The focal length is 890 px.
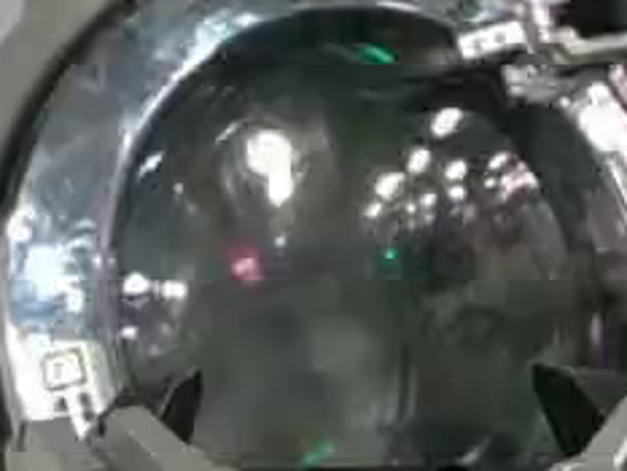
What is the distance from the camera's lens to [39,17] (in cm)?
61.1

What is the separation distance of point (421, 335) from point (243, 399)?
146mm

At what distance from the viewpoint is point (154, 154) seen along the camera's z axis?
0.627 metres

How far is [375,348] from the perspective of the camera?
674 mm

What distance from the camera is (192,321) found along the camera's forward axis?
0.634 meters

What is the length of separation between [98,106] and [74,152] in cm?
3.7

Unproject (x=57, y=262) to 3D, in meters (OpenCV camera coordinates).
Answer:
(-0.162, 0.016, 0.569)

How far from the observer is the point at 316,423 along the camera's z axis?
64.7 cm

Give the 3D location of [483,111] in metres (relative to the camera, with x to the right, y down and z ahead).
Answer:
(0.137, -0.101, 0.713)

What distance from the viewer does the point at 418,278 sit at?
691 millimetres

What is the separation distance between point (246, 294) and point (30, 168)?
17.4cm

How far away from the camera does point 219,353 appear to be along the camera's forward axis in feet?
2.087

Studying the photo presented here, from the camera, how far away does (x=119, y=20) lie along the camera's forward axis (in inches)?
24.74

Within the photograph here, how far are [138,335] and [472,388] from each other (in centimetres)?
25.4

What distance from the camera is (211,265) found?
646 millimetres

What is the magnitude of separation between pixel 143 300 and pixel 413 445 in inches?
8.83

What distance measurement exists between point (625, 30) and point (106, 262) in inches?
13.47

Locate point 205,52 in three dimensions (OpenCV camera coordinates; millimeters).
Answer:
(-76, -129, 623)
